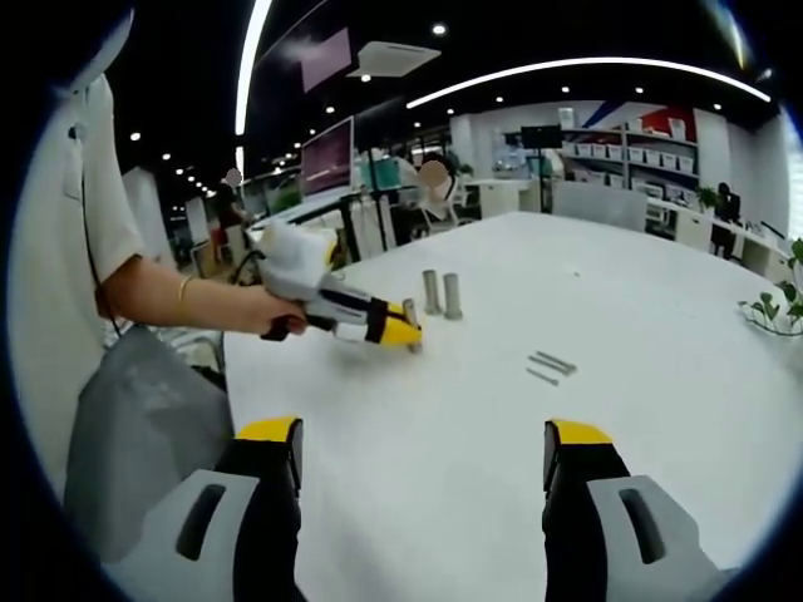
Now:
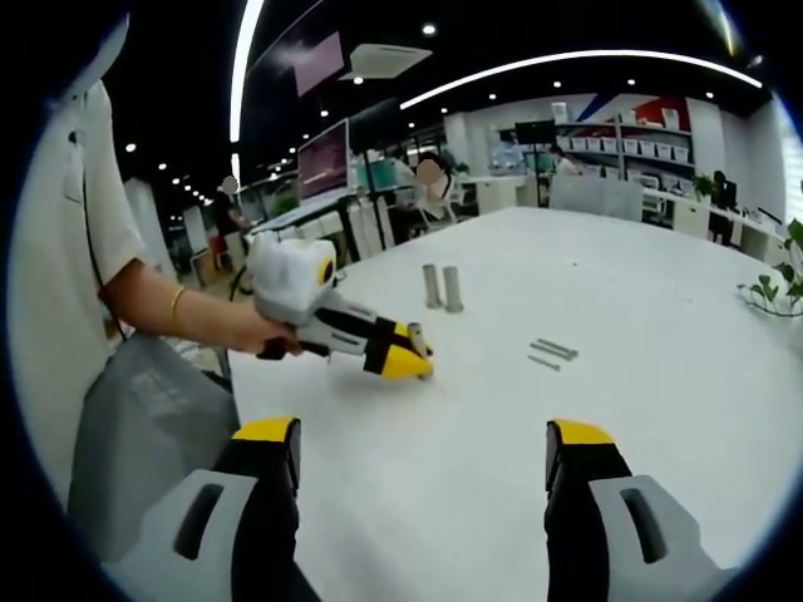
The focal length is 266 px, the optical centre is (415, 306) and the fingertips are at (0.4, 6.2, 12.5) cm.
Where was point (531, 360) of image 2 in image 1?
[529, 373]
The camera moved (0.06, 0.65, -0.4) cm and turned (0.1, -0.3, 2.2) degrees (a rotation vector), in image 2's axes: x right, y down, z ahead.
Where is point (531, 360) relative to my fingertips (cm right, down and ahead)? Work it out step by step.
Match in image 1: (529, 373)
Lens distortion: small
With the camera's turn undone = (529, 373) rotated by (-0.1, 0.3, -2.2) degrees = (533, 369)
Parallax in y = 369 − 360 = 9 px, too small to triangulate
Estimated depth ≈ 26.0 cm
Right of the camera ≈ 12.4 cm
Down from the camera ≈ 5.8 cm
From the fingertips = (right, down, depth) − fingertips = (12.4, 5.8, 26.0) − (0.4, 6.2, 12.5) = (12.0, -0.4, 13.5) cm
Between the fingers? no
